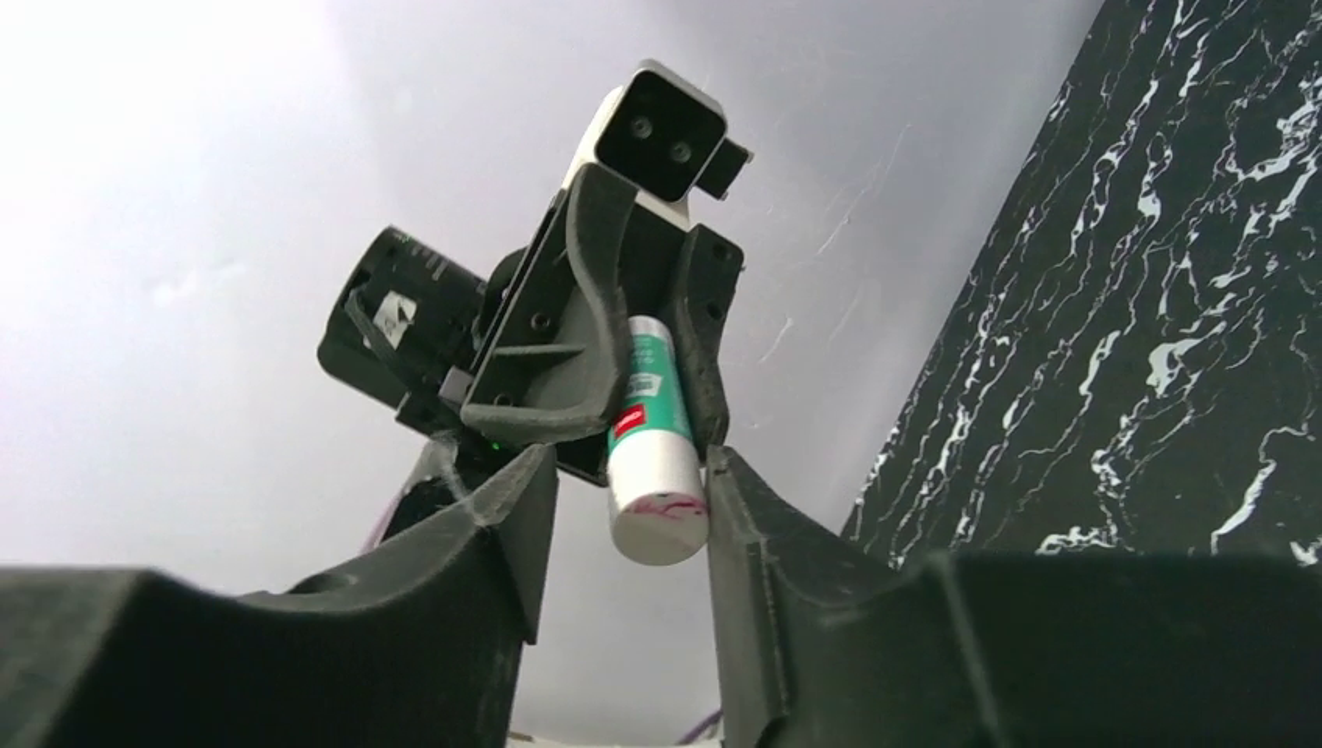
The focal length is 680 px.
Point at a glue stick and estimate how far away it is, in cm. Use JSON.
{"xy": [658, 502], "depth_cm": 13.2}
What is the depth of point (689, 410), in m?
0.168
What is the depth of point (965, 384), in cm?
63.4
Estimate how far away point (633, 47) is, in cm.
63.6
